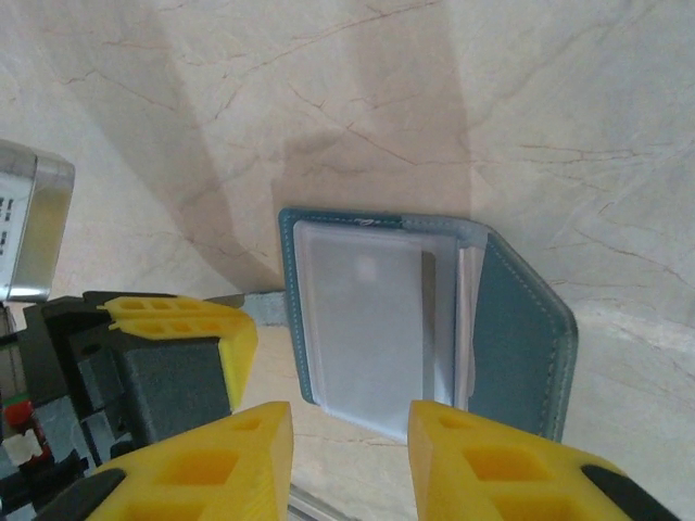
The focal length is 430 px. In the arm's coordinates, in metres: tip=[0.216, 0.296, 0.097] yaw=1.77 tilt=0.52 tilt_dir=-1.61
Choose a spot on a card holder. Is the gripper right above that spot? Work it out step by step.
Card holder: pixel (411, 306)
Spot straight below the gripper: (448, 297)
Offset right in the image ≈ -0.015 m
Offset up in the image ≈ -0.007 m
Image right, in the arm's axes = (cos(yaw), sin(yaw)) = (cos(1.77), sin(1.77)) = (-0.198, 0.980)
Image up, in the arm's axes = (-sin(yaw), cos(yaw)) = (-0.980, -0.198)
Move = offset right × image right + offset up × image up = -0.015 × (-0.198, 0.980) + (-0.007) × (-0.980, -0.198) = (0.010, -0.013) m
Target = tip + move = (0.216, 0.296) + (0.010, -0.013) = (0.226, 0.283) m
Distance to move = √(0.010² + (-0.013)²) = 0.016 m
Lined up (within 0.02 m)? 0.016 < 0.02, so yes
